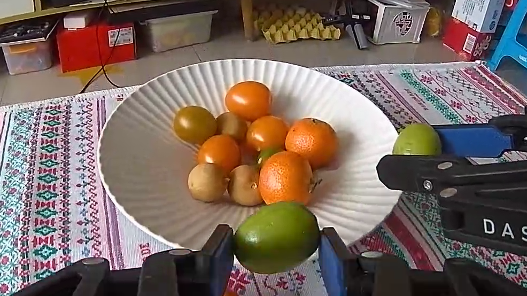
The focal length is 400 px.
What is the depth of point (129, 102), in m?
0.287
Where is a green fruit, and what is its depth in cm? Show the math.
Location: (277, 238)
Endpoints: (241, 265), (312, 213)
Apparent size = sqrt((312 - 241)^2 + (265 - 213)^2) = 88 px
Actual size: about 3.3 cm
Distance = focal length * actual size / apparent size = 400 * 3.3 / 88 = 15.0 cm
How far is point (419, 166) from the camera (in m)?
0.165
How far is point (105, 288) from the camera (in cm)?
8.5
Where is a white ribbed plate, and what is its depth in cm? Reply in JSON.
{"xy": [137, 163], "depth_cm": 25.4}
